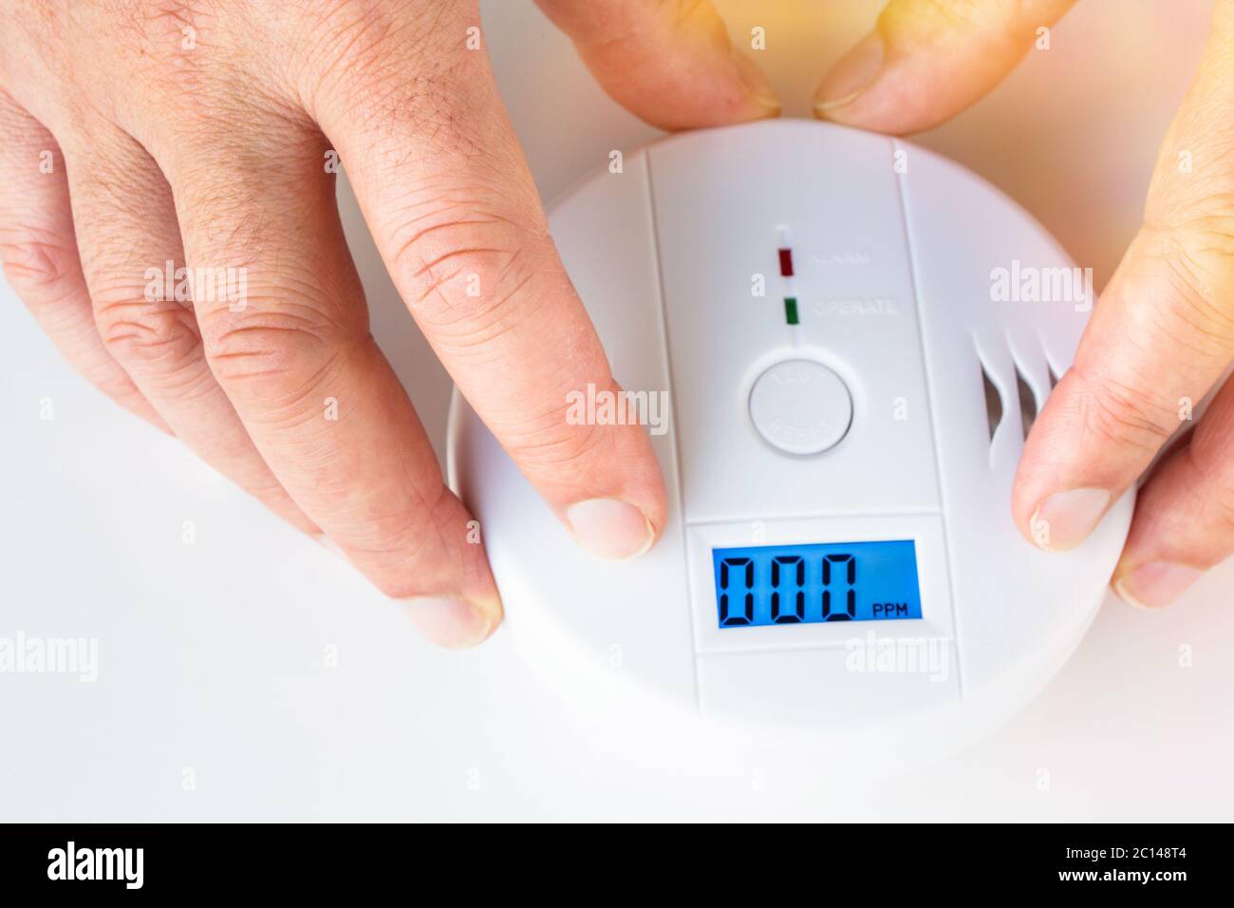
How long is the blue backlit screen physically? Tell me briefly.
I'd say 3 centimetres.
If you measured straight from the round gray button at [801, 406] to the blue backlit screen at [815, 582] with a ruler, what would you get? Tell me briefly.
Best guess: 3 centimetres.
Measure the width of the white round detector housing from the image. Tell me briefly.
Close to 10 centimetres.
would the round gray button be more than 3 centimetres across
Nope.
